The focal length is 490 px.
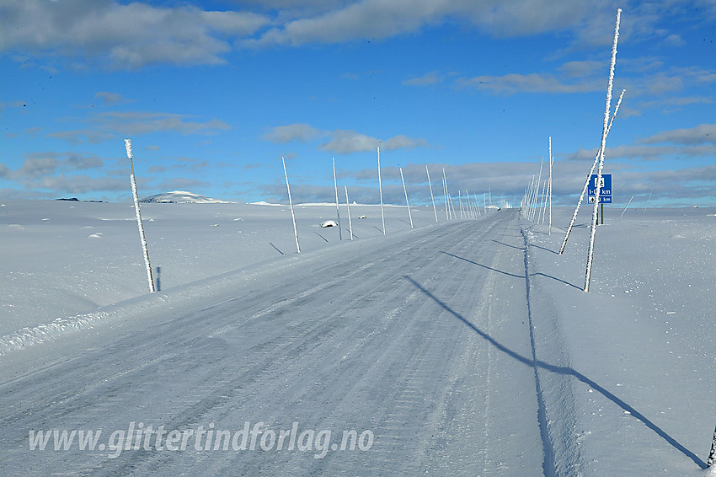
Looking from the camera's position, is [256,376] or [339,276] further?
[339,276]

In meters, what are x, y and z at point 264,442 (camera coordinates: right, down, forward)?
(-0.86, 1.87, 4.50)

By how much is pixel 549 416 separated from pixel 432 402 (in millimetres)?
1207

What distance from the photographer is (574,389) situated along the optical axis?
213 inches

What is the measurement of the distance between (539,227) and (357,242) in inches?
787

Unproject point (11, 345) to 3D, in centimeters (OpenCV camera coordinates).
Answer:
(-560, 173, 789)

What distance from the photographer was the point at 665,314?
8.80 meters

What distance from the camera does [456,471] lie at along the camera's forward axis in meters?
4.05

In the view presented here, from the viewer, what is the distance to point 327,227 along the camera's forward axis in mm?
47688

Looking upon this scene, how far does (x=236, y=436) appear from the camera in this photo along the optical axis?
15.0 feet

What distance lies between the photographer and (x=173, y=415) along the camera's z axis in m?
5.04

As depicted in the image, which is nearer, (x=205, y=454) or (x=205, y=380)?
(x=205, y=454)

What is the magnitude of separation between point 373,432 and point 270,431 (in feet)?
3.24

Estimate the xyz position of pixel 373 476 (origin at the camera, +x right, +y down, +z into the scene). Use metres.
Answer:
(0.13, 1.93, 3.96)

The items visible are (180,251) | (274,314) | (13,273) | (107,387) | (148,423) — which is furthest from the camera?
(180,251)

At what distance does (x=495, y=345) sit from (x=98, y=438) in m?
5.54

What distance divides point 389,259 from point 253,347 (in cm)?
1311

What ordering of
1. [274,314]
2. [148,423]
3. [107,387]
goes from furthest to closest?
[274,314] → [107,387] → [148,423]

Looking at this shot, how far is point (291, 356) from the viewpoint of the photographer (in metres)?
6.98

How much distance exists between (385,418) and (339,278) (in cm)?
994

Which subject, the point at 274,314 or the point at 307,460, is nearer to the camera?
the point at 307,460

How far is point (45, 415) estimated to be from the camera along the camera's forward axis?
5.13 metres

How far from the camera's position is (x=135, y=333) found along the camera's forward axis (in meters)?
8.69
